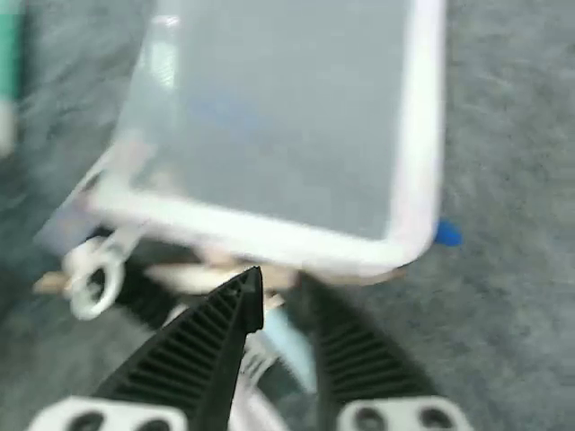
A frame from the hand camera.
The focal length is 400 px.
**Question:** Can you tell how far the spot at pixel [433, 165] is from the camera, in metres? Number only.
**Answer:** 0.196

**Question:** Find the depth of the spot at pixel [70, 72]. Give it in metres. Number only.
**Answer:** 0.189

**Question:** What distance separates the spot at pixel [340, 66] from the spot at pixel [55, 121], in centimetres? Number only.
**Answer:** 13.7

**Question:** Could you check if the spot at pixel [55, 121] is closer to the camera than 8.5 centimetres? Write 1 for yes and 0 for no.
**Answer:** 0

